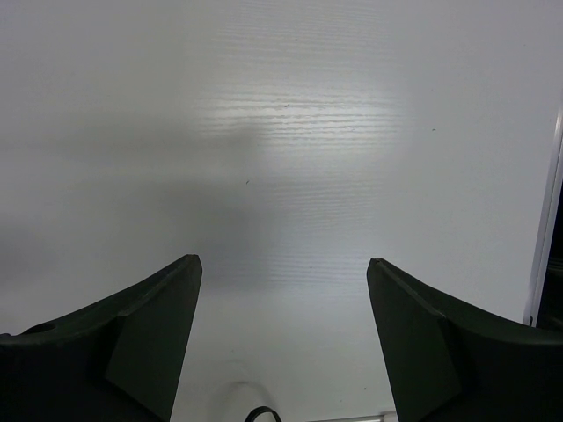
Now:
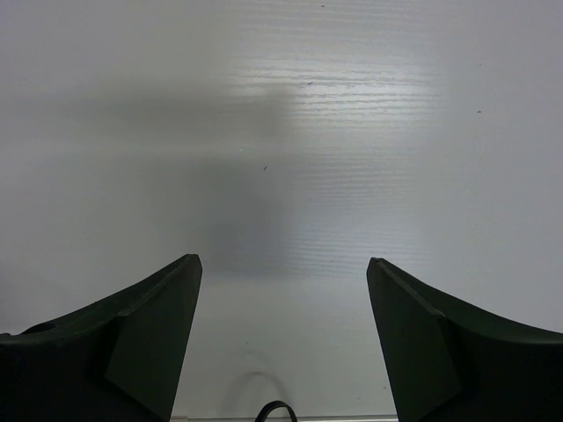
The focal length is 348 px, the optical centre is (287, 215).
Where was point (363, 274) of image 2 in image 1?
[340, 279]
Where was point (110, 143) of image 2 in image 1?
[101, 161]
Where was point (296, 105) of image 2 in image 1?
[275, 125]
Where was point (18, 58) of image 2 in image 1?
[15, 83]
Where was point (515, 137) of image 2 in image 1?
[466, 151]
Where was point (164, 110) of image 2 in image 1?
[154, 130]
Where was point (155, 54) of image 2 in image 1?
[145, 80]
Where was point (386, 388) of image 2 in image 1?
[366, 389]
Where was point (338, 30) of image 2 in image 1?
[310, 60]
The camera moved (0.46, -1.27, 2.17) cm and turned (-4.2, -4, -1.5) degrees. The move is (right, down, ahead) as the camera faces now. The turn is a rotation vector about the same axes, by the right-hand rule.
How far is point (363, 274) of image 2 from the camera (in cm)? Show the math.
Same point in image 1: (340, 279)
Lens distortion: small
With the camera's turn undone = (340, 279) rotated by (4.2, 4, 1.5) degrees = (363, 255)
Shift in y = 255 - 274 = -19 px
Pixels from centre = 255 - 215 = 40 px
Depth = (focal length × move down - pixels from centre × move ahead) / shift = (348 × (-1.27) - 40 × 2.17) / (-19) = (-441.96 - 86.8) / (-19) = -528.76 / (-19) = 27.8 cm
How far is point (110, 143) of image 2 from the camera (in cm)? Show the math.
Same point in image 1: (101, 161)
Lens distortion: small
With the camera's turn undone = (101, 161) rotated by (4.2, 4, 1.5) degrees = (131, 132)
Shift in x = 131 - 110 = 21 px
Pixels from centre = 131 - 287 = -156 px
Depth = (focal length × move right - pixels from centre × move ahead) / shift = (348 × 0.46 - (-156) × 2.17) / 21 = (160.08 - (-338.52)) / 21 = 498.6 / 21 = 23.7 cm
